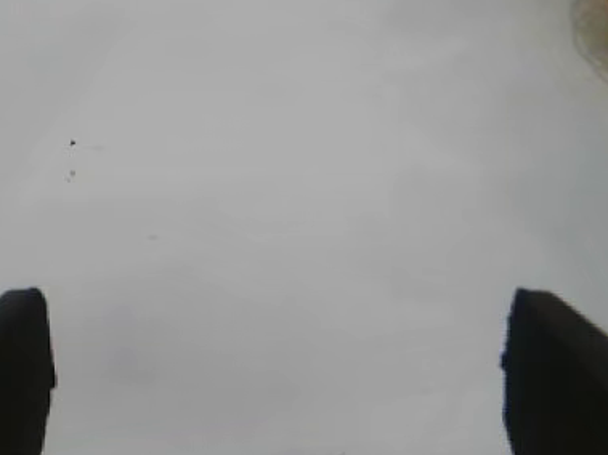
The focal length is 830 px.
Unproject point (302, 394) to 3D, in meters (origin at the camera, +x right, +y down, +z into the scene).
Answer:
(-0.001, 0.071, 0.360)

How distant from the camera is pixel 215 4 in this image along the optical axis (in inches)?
18.91

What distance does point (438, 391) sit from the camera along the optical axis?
1.182 ft

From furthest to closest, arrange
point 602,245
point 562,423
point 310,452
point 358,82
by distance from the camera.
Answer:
1. point 358,82
2. point 602,245
3. point 310,452
4. point 562,423

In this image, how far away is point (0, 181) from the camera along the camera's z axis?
41.7 centimetres

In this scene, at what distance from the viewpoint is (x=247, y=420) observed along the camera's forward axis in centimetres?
35.5

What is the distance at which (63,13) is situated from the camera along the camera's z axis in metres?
0.477

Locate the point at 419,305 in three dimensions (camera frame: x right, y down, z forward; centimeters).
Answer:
(5.2, 3.5, 38.0)

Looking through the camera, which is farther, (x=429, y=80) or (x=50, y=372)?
(x=429, y=80)

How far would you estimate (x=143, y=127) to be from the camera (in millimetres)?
434

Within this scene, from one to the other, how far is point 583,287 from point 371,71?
159 millimetres

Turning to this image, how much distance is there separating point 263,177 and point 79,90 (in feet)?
0.388

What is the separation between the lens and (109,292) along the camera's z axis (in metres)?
0.385

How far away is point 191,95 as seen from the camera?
44.4 cm

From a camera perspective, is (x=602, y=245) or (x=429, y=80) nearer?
(x=602, y=245)

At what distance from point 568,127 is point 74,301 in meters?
0.261

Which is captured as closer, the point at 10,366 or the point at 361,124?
the point at 10,366

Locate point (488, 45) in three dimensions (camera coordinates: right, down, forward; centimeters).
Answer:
(10.3, -10.2, 46.1)

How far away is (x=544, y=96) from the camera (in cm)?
44.1

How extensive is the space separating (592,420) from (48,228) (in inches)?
13.52

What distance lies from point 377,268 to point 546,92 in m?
0.142

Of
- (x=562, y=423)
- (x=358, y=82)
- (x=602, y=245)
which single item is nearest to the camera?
(x=562, y=423)

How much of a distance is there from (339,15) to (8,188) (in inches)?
8.17
